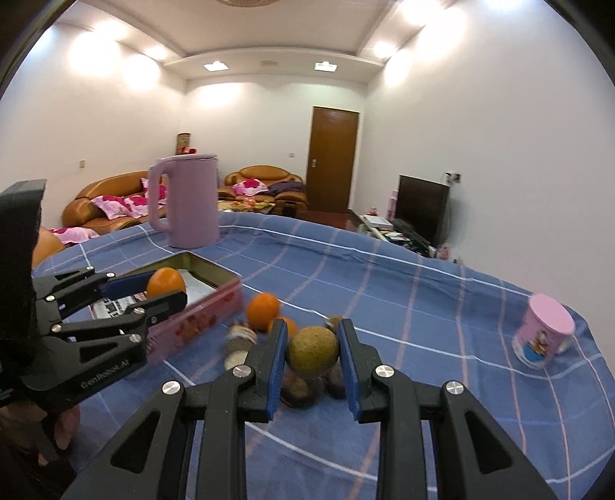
the brown-green fruit at (312, 351) measured width: 2 cm
measured distance the pink kettle at (191, 224) to the blue checked cloth at (441, 322): 53 cm
distance the smaller orange at (165, 282) to the brown-green fruit at (312, 351): 13 cm
